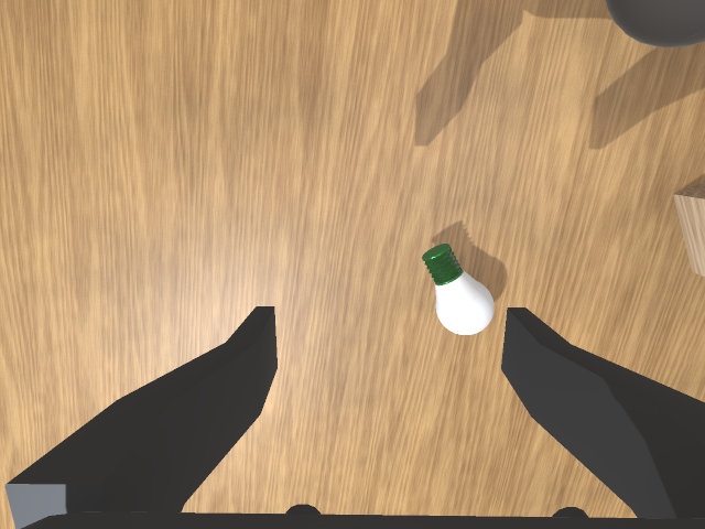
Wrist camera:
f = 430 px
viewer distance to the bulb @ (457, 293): 22.8 cm
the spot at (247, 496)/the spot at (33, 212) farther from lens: the spot at (247, 496)
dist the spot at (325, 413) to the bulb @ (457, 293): 12.2 cm
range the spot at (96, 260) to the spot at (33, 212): 4.4 cm
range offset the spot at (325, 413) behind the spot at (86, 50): 5.2 cm
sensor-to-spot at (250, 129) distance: 23.7 cm
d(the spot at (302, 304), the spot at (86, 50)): 17.9 cm
